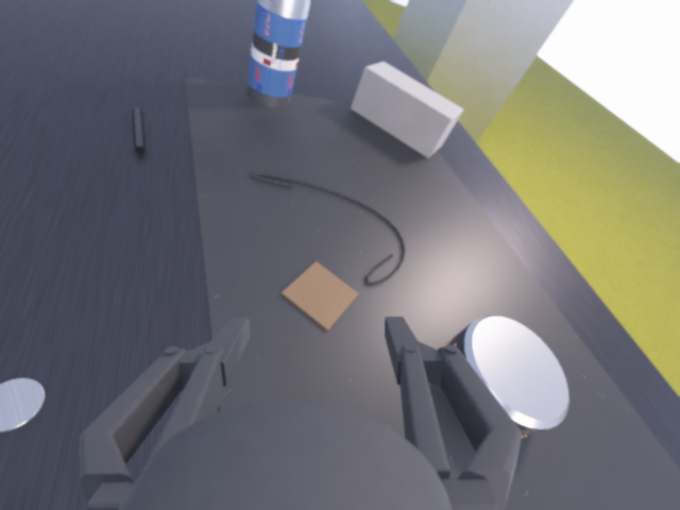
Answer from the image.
Input: What's the length of the vector from the coin at pixel (x=19, y=403) to the can at pixel (x=516, y=371)?
Output: Roughly 12 in in a straight line.
Input: From the camera, how far is the can at pixel (x=516, y=371)?
Output: Maybe 9 in.
Input: I need the actual distance from the tile at pixel (x=320, y=295) to the block at pixel (x=405, y=108), not the on-screen one.
Output: Looks like 13 in.
Input: Give an estimate of the distance between the bottle at pixel (x=275, y=50) and the spot at (x=312, y=361).
Output: Best guess: 14 in.
